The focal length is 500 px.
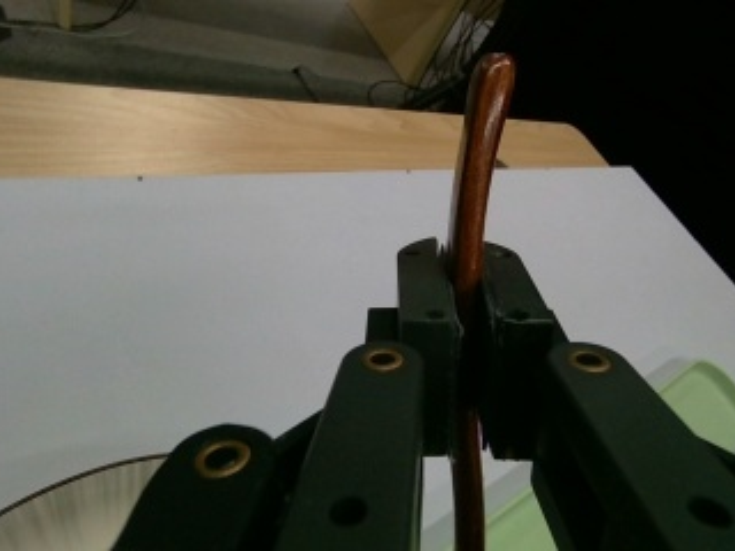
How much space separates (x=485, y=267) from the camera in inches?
3.77

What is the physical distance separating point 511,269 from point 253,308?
194 mm

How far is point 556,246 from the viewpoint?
434 millimetres

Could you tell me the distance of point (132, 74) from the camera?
139.1 cm

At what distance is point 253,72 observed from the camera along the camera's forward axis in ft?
5.342

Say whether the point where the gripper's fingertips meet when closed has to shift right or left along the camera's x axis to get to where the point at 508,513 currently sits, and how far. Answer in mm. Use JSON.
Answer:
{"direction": "right", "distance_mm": 55}

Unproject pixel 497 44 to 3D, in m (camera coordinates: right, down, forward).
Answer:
(0.395, -0.702, 1.484)

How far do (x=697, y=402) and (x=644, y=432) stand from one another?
0.407 m

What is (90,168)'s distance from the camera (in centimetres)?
30.1

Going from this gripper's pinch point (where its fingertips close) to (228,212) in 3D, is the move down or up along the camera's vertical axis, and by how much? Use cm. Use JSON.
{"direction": "up", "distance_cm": 3.9}

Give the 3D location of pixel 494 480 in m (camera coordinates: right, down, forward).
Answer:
(0.069, 0.111, 0.263)

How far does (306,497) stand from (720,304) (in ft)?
1.969

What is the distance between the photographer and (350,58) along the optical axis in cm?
191.9

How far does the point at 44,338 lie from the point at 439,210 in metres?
0.268

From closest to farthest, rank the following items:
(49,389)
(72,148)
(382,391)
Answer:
(382,391)
(49,389)
(72,148)

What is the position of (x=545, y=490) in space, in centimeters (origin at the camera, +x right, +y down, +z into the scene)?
(2.7, 3.3, 7.5)

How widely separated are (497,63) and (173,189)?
0.247 meters

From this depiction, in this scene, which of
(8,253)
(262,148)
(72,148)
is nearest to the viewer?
(8,253)

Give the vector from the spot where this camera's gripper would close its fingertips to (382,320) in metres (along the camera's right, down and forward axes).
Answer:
(-0.015, 0.006, -0.019)

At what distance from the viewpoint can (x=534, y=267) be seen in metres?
0.398

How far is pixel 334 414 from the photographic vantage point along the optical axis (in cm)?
6.2

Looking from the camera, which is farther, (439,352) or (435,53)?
(435,53)

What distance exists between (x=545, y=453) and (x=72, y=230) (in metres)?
0.249

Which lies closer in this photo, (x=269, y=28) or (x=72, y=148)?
(x=72, y=148)

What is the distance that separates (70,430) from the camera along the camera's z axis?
0.660 ft

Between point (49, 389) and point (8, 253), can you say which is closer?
point (49, 389)

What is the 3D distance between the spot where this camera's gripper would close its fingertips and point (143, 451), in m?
0.161
